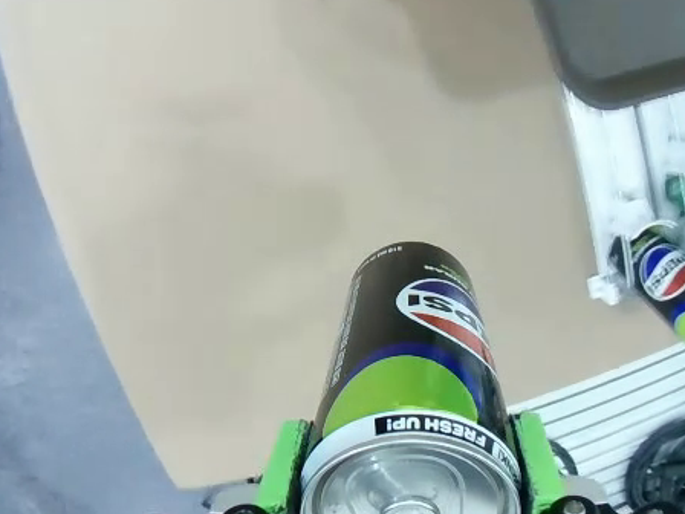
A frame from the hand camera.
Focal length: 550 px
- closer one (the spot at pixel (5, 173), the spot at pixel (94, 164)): the spot at pixel (94, 164)
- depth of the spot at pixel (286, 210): 50.0 centimetres
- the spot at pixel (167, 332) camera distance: 53.1 centimetres
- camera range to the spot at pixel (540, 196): 49.4 centimetres
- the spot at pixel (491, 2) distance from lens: 44.8 centimetres
